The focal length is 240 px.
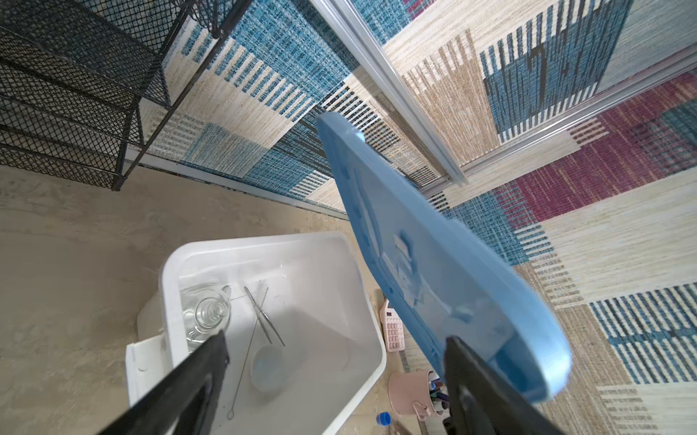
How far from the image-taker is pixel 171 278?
0.726 feet

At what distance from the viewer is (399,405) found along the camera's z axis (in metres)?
0.645

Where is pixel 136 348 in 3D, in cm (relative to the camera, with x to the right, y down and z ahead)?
(-16.6, 10.9, 20.4)

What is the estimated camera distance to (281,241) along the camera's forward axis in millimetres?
350

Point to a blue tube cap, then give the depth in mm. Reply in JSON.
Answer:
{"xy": [383, 418], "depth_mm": 592}

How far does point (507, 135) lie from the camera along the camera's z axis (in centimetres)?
69.1

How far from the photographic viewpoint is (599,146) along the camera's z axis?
62.5cm

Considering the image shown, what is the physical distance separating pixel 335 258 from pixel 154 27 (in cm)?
42.0

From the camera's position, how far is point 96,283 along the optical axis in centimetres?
31.1

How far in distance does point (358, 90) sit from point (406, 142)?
0.226 meters

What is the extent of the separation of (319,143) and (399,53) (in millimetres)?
231

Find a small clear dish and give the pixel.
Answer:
(269, 367)

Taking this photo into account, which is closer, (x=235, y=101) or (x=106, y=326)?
(x=106, y=326)

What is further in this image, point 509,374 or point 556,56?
point 556,56

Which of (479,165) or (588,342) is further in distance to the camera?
(479,165)

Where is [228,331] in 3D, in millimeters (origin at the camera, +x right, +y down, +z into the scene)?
(-177, 189, 407)

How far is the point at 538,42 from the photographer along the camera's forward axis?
0.426 meters

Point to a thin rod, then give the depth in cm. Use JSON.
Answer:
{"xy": [245, 361], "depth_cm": 40.7}

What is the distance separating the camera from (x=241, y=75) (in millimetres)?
375

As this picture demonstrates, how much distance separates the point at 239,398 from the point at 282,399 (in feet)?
0.216
